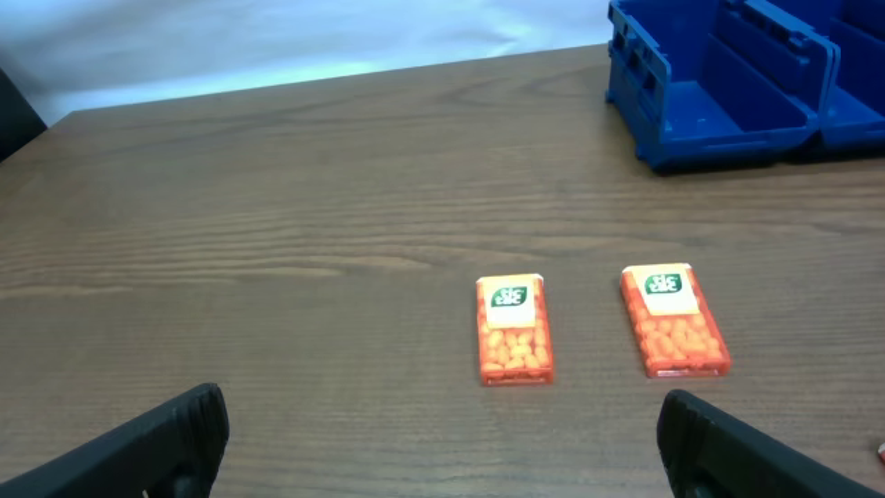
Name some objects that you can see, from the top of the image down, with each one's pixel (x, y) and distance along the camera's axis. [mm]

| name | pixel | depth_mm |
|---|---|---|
| blue plastic bin | [692, 80] | 417 |
| orange tic tac box | [512, 313] | 245 |
| orange tic tac box | [676, 334] | 223 |

